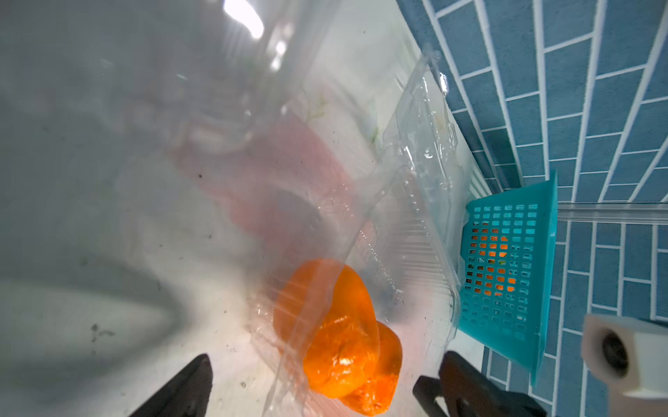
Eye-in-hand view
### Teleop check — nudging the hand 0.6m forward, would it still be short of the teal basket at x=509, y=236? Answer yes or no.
No.

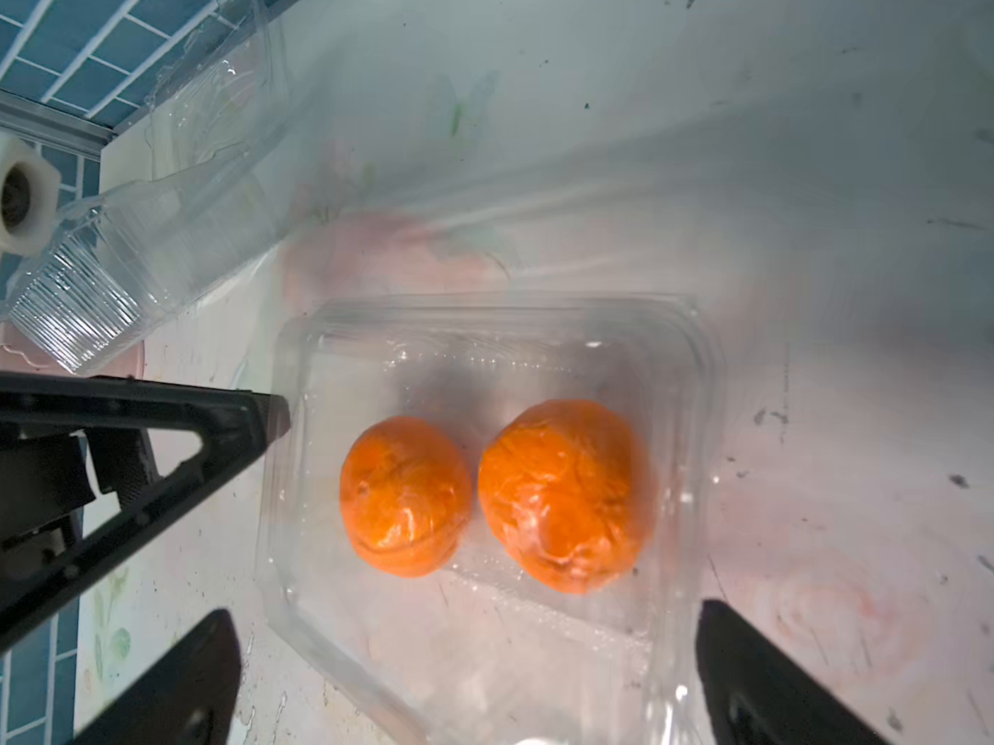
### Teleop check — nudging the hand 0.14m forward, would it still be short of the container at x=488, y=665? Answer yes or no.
No.

